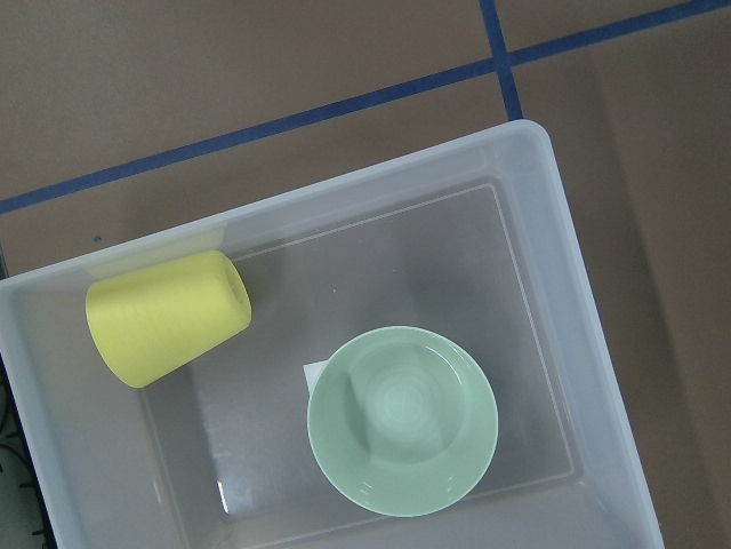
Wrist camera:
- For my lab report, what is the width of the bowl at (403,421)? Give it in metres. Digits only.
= 0.124
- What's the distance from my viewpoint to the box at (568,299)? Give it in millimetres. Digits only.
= 299
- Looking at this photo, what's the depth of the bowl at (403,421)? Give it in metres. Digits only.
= 0.375
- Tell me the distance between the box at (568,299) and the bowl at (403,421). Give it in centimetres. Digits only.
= 14.6
